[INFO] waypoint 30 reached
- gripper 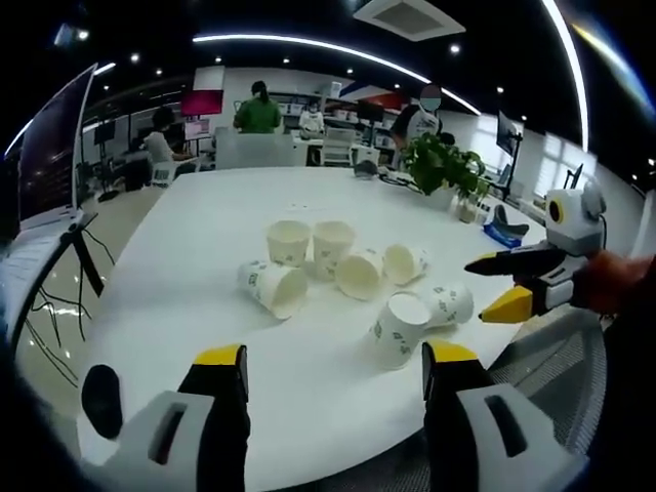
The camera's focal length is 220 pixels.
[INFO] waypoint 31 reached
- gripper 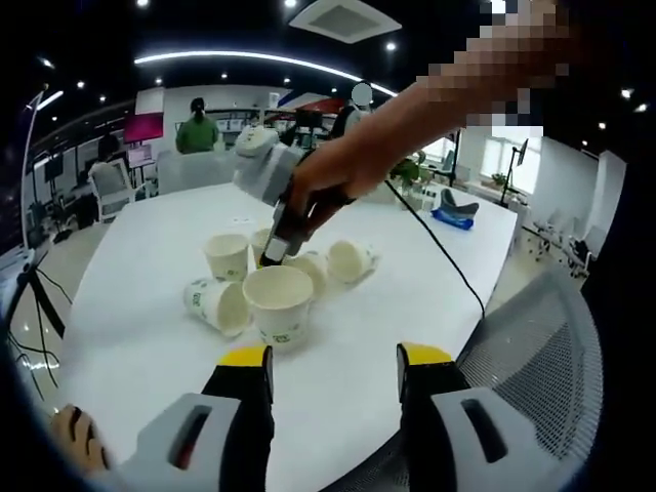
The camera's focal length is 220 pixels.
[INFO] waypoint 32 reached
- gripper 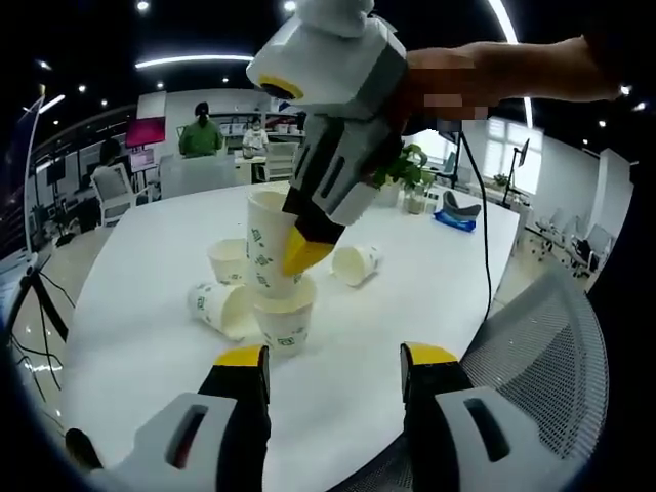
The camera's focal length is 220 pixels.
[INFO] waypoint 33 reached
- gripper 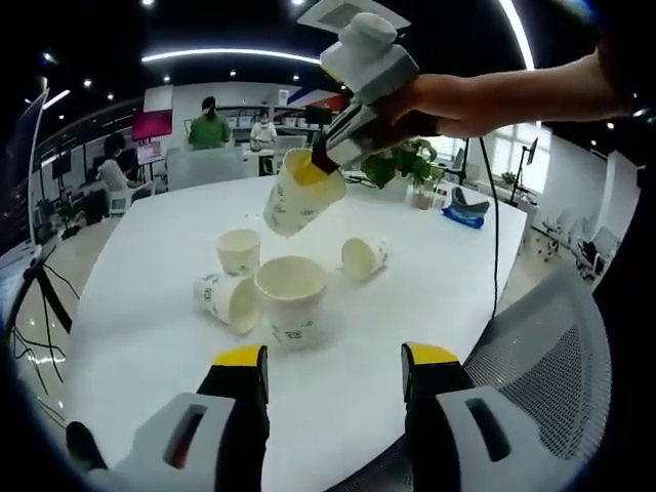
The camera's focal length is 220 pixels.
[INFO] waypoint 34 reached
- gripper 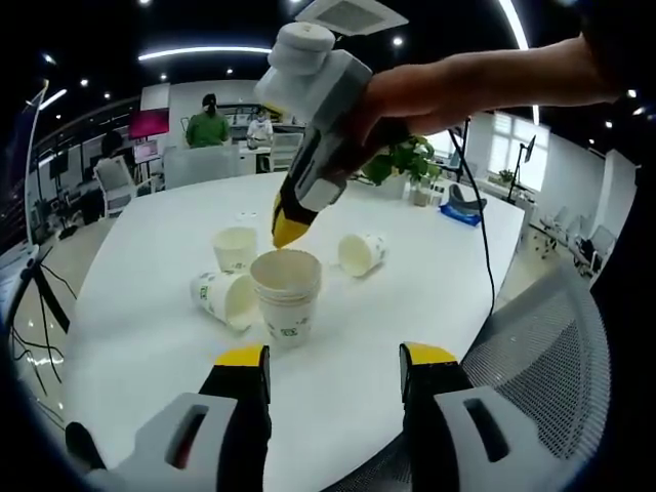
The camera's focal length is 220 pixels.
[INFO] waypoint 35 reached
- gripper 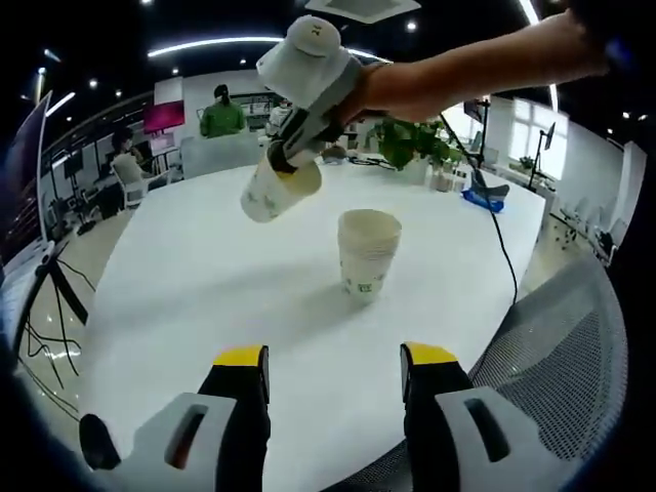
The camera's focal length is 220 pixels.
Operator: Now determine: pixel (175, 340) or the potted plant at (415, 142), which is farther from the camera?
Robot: potted plant at (415, 142)
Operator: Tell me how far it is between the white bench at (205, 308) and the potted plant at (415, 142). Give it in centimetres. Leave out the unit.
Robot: 82.6
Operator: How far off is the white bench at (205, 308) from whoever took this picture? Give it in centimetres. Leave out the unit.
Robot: 26.3
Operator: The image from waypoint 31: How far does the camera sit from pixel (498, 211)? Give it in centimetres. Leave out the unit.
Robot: 123.5
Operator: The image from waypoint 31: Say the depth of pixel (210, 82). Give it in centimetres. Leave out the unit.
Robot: 305.6
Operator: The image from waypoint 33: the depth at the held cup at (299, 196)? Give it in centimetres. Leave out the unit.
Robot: 20.4
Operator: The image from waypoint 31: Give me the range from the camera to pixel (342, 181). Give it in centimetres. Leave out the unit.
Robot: 21.3
